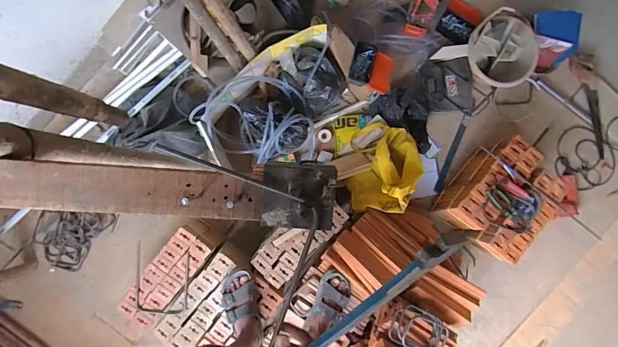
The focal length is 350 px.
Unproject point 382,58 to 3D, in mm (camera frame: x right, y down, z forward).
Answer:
(261, -408, 1229)

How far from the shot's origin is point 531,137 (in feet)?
4.83

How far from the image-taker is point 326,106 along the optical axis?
123.5 cm

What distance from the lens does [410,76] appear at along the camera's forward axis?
1.39 meters

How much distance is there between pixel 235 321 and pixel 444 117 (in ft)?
3.60

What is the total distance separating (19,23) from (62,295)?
98.2cm

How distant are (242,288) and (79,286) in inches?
28.21

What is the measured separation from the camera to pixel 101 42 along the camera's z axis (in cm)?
127.7

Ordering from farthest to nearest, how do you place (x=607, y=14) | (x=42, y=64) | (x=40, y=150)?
1. (x=607, y=14)
2. (x=42, y=64)
3. (x=40, y=150)

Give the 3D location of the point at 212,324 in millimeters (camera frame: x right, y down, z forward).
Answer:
(-319, 502, 1153)

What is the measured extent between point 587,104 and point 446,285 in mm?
970

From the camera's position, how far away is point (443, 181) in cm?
140.5

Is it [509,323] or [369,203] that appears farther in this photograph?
[509,323]

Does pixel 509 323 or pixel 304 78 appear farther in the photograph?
pixel 509 323

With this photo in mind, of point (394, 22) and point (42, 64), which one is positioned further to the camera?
point (394, 22)

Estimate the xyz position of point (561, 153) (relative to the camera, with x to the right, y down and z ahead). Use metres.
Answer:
(1.042, -0.084, 1.436)

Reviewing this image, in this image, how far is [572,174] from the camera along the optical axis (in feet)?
4.70

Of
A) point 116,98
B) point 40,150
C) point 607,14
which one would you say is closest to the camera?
point 40,150

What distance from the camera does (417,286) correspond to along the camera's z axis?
114.0 centimetres

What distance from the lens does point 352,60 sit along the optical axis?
122.1cm

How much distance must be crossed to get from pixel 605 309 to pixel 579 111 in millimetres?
813

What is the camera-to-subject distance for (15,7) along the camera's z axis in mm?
927

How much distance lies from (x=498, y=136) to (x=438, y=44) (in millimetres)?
443
